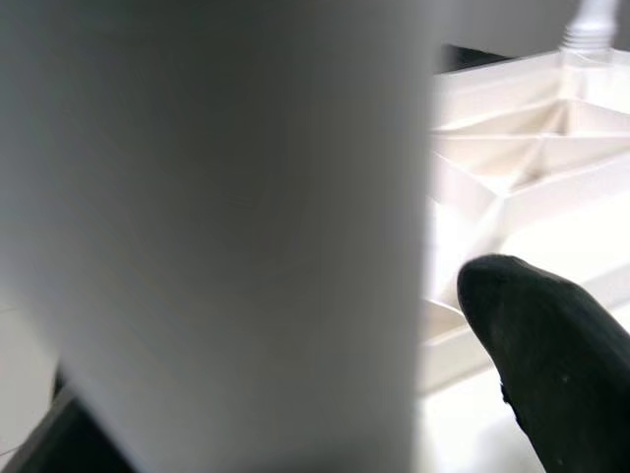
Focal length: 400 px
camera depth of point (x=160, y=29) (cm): 6.8
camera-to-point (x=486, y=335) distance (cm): 8.6
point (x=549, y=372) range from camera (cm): 6.6
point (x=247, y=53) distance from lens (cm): 7.3
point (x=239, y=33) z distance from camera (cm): 7.3
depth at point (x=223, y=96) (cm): 7.9
